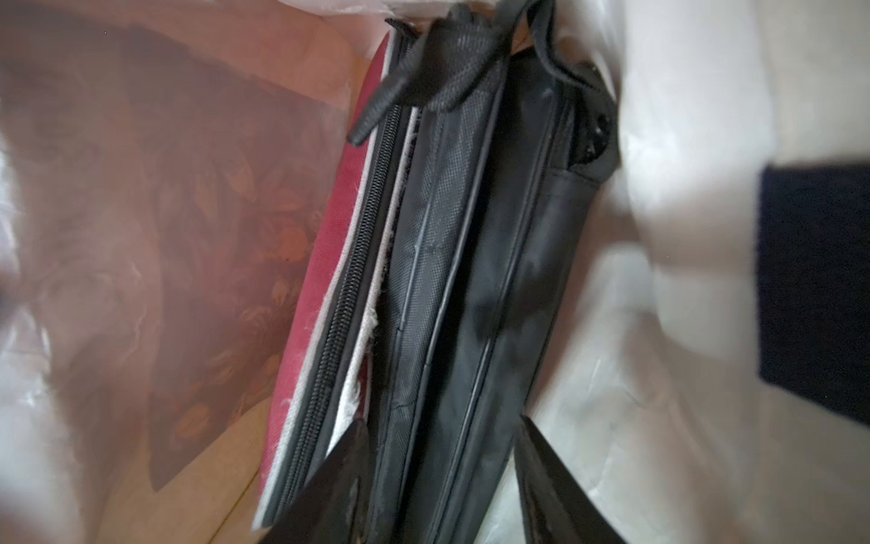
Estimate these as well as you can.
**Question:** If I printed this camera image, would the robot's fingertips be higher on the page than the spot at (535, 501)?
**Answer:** Yes.

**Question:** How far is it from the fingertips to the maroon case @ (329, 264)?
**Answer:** Approximately 0.085 m.

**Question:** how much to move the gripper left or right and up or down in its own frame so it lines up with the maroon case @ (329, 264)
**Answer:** Left 0.051 m / up 0.025 m.

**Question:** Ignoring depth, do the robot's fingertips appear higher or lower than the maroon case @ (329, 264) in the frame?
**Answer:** Lower.

